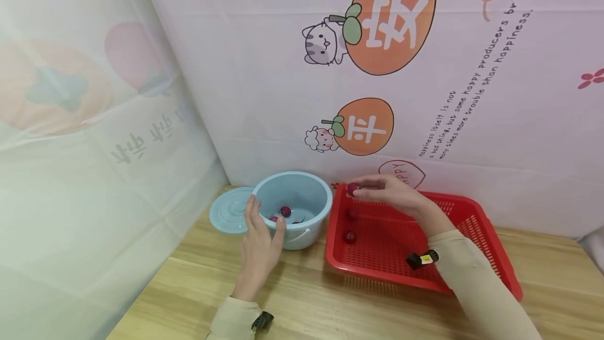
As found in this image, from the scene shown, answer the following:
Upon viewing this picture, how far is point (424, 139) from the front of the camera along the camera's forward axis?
479mm

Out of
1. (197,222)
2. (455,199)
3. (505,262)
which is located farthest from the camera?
(197,222)

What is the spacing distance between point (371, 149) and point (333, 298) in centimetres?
37.8

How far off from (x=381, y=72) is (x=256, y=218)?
395 mm

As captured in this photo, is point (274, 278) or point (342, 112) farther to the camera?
point (274, 278)

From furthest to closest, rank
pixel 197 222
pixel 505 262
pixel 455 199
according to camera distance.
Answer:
pixel 197 222
pixel 455 199
pixel 505 262

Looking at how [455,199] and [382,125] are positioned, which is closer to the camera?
[382,125]

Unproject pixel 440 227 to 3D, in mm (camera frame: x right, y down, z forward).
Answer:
(263, 117, 409)

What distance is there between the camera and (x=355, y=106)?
461 millimetres

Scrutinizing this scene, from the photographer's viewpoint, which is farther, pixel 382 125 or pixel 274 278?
pixel 274 278

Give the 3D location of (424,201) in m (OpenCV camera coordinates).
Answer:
(0.240, 0.067, 0.420)

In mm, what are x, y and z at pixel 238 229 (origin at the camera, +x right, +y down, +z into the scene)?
(-167, 191, 643)

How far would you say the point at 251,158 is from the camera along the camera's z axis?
0.661 m

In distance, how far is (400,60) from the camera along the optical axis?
0.376m

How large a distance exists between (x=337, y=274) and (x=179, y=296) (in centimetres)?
36.4

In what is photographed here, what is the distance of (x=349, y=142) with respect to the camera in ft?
1.734

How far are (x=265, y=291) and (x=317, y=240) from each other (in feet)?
0.605

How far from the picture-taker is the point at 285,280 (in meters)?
0.525

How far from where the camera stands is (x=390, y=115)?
452 millimetres

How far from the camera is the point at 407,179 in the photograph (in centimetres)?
57.3

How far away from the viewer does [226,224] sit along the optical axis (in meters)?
0.659

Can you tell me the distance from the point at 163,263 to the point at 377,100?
664mm

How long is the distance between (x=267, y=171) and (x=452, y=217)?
0.518 metres
